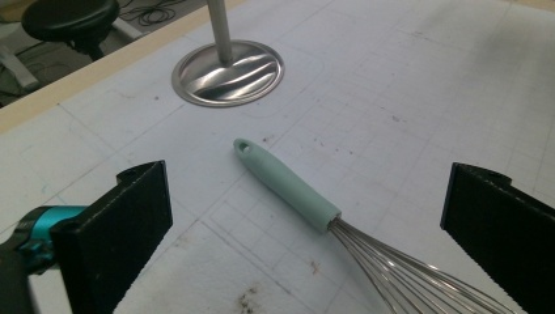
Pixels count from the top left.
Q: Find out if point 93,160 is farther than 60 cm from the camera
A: no
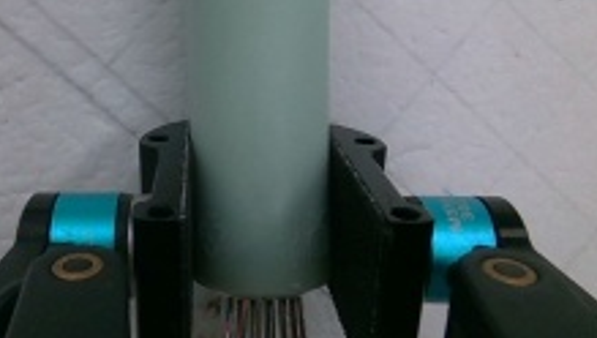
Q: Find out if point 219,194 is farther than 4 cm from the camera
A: yes
